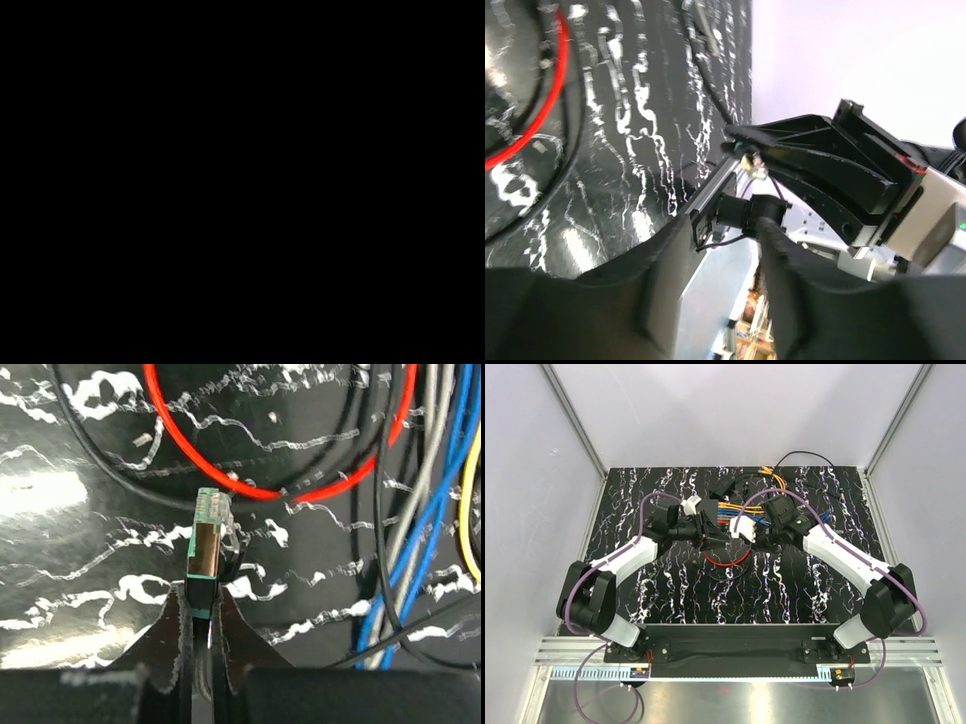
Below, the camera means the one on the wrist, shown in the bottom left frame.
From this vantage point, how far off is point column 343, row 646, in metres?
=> Maybe 0.347m.
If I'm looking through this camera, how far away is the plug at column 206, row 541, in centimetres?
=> Estimated at 10.2cm.
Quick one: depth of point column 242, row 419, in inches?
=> 11.0in.
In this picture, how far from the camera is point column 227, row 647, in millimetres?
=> 89mm from the camera.
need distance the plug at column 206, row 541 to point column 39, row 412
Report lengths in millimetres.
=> roughly 195mm
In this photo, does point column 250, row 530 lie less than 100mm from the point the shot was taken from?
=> no
